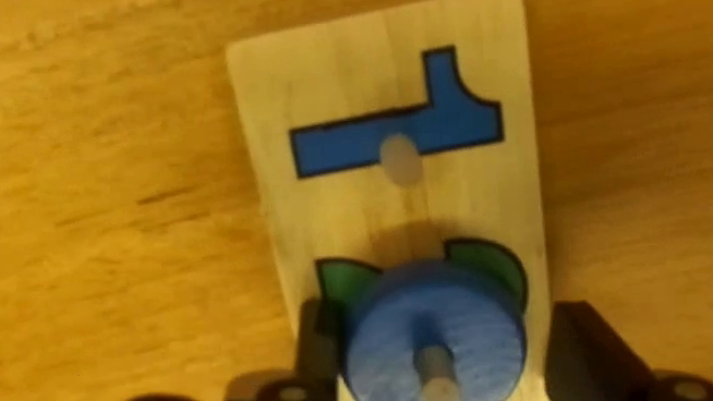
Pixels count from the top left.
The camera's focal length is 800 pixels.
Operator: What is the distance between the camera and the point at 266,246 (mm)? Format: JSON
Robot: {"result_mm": 165}
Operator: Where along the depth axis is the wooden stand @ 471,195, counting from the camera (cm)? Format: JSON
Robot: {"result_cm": 16.0}
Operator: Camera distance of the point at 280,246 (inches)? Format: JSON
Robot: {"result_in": 6.4}
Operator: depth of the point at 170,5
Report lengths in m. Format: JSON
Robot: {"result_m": 0.147}
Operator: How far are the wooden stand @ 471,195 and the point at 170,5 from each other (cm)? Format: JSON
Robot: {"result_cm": 6.7}
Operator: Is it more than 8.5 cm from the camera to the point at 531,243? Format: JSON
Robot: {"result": true}
